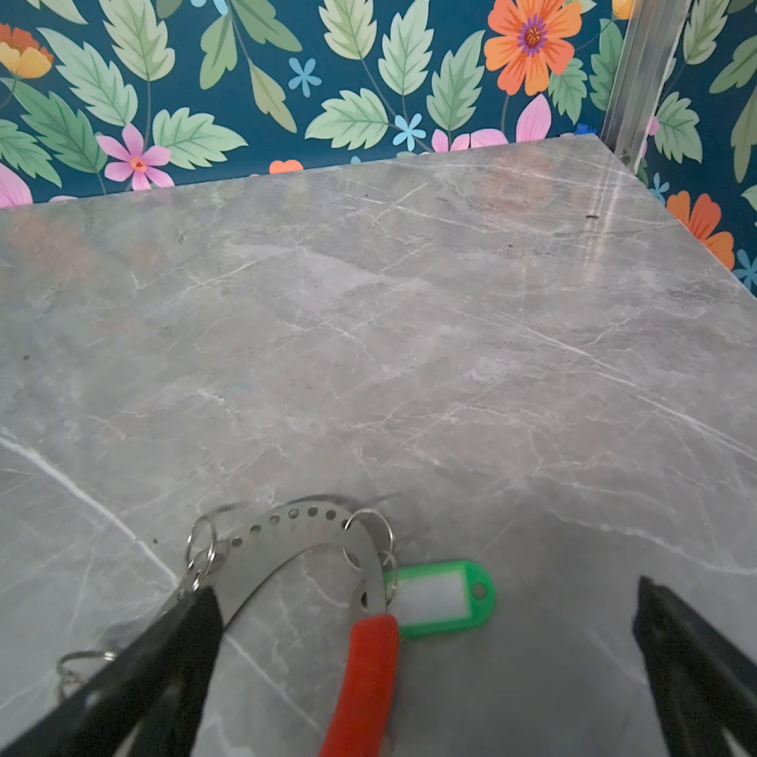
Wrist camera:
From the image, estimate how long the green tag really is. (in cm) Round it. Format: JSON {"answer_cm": 4}
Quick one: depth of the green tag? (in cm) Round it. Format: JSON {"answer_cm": 16}
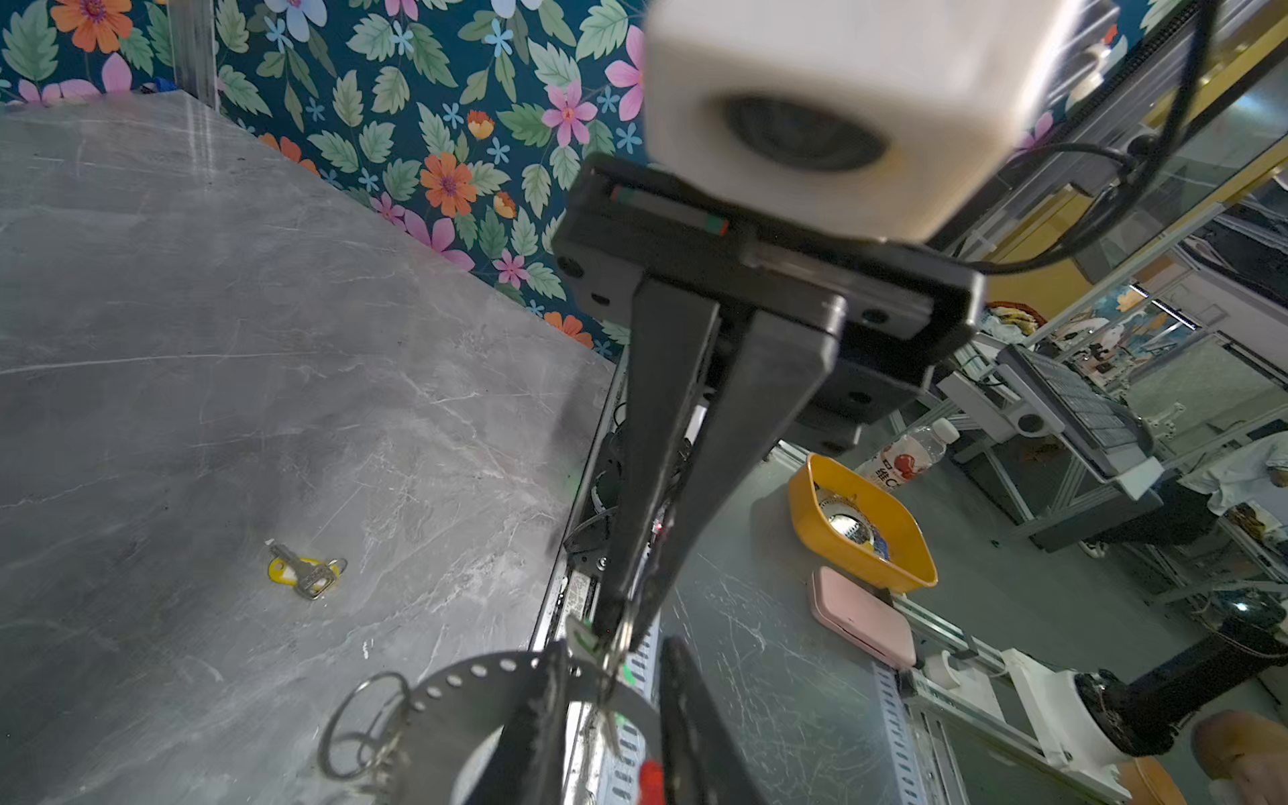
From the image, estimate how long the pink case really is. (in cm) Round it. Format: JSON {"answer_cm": 17}
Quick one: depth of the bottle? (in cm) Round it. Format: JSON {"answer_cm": 79}
